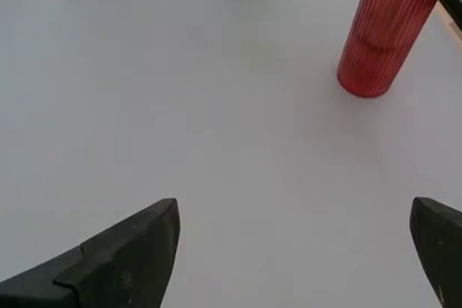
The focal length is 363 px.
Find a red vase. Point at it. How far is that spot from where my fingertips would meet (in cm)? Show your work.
Where the fingertips would meet: pixel (297, 214), depth ~ 10.9 cm
Red vase: pixel (384, 27), depth ~ 26.1 cm
Ahead = object depth - fingertip depth = 26.1 - 10.9 = 15.2 cm
Right of the fingertips ~ 7.8 cm
Down from the fingertips ~ -10.9 cm
Straight-line distance = sqrt(ahead**2 + right**2 + down**2) = sqrt(15.2**2 + 7.8**2 + (-10.9)**2) = 20.3 cm
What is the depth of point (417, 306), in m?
0.252
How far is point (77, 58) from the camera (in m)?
0.345
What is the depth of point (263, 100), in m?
0.329
